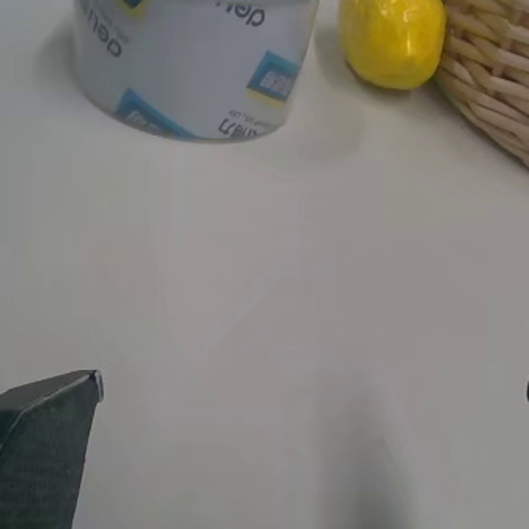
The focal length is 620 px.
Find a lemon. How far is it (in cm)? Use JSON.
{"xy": [392, 24], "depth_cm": 26.4}
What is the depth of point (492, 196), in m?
0.247
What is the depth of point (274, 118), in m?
0.247
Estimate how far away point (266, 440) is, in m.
0.151
